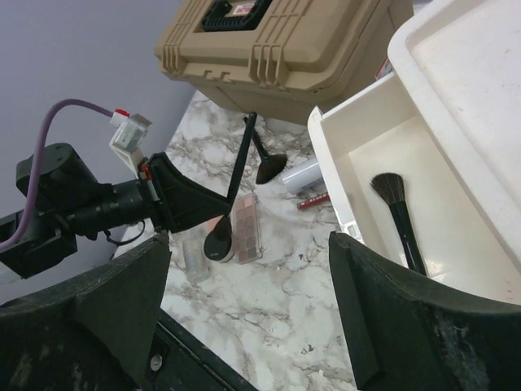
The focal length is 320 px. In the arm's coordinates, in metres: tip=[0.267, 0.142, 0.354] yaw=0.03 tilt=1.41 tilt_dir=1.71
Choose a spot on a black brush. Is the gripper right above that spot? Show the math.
Black brush: pixel (387, 183)
Spot straight below the gripper: (408, 322)
Offset right in the image ≈ 0.040 m, ignoring height (the point only appears left of the landing spot because of the viewpoint)
Offset up in the image ≈ 0.099 m
Image right, in the arm's axes = (cos(yaw), sin(yaw)) = (cos(0.03), sin(0.03)) = (1.000, 0.030)
Image up, in the arm's axes = (-sin(yaw), cos(yaw)) = (-0.030, 1.000)
Move = offset right × image right + offset up × image up = 0.040 × (1.000, 0.030) + 0.099 × (-0.030, 1.000) = (0.037, 0.100) m
New position = tip + move = (0.267, 0.142) + (0.037, 0.100) = (0.304, 0.242) m
Length of the move = √(0.037² + 0.100²) = 0.107 m
Lined up (within 0.02 m)? 0.107 ≥ 0.02, so no
